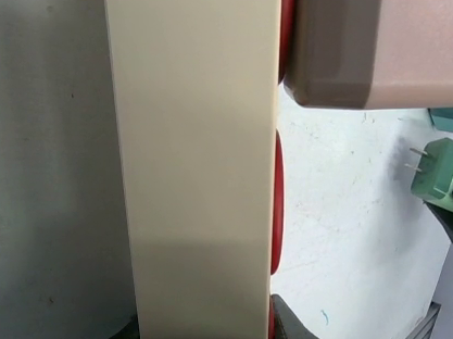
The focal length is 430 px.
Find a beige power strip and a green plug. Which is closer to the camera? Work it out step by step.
Beige power strip: at (193, 28), depth ≈ 6.7 cm
Green plug: at (449, 164), depth ≈ 28.6 cm
Comparison: 6.7 < 28.6
Closer to the camera: beige power strip
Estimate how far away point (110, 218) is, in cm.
11.7
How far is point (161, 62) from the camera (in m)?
0.069
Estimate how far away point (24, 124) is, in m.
0.091
